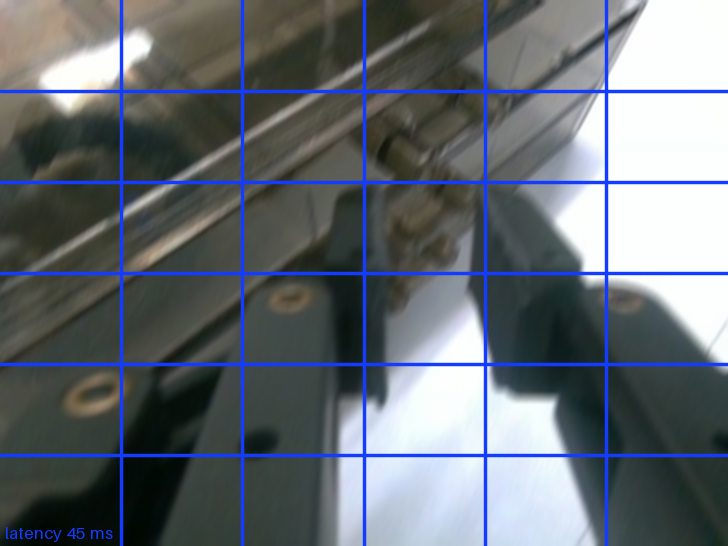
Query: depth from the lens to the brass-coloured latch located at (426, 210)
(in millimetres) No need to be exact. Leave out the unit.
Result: 138
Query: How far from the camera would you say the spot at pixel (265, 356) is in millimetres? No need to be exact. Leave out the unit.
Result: 68
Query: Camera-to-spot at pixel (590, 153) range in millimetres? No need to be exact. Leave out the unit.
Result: 222
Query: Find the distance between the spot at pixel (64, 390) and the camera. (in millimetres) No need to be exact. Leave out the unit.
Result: 64
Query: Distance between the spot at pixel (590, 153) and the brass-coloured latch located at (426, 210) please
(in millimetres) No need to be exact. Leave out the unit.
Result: 127
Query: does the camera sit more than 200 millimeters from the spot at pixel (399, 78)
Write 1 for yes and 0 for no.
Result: 0
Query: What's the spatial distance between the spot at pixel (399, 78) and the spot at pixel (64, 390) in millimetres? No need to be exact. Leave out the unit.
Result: 78
